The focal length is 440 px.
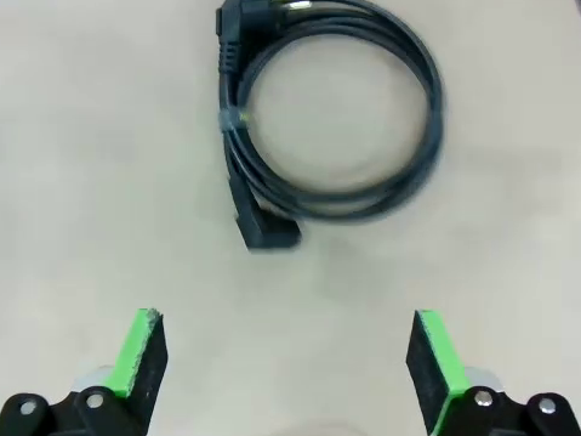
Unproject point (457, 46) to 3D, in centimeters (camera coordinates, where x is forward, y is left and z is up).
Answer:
(27.6, -11.8, 11.9)

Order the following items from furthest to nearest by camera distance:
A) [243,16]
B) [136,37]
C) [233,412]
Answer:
[233,412] → [136,37] → [243,16]

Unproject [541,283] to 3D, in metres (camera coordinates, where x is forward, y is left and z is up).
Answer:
(0.307, -0.200, -0.052)

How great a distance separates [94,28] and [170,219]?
0.479 ft

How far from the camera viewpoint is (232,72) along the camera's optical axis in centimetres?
25.5

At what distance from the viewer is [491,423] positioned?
85 mm

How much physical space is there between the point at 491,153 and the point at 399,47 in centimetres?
10.0

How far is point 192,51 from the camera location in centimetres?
27.1

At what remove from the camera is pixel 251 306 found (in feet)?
0.986

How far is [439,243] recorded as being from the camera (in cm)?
29.8

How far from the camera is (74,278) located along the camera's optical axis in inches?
11.54

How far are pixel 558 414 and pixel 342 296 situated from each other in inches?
8.67

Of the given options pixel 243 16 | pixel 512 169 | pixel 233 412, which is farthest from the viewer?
pixel 233 412

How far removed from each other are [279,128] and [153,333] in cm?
18.7

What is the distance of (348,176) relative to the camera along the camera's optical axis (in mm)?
288

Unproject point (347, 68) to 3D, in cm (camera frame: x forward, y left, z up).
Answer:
(27.6, -3.8, 9.8)

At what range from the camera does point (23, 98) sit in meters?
0.270

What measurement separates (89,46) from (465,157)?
274mm

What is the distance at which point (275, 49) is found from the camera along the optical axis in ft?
0.864

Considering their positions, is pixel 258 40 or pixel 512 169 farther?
pixel 512 169

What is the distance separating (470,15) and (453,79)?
0.051 meters

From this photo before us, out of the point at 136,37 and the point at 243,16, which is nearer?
the point at 243,16

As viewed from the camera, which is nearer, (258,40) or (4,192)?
(258,40)
